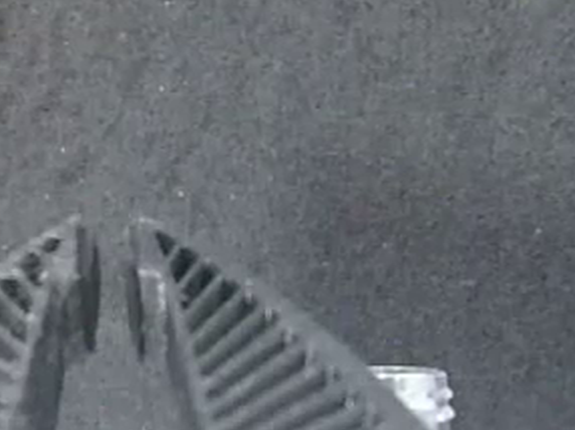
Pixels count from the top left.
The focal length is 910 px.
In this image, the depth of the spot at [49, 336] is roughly 0.111 m.
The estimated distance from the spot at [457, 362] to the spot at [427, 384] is 0.008 m.
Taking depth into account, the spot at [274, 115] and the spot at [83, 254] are 0.065 m apart.
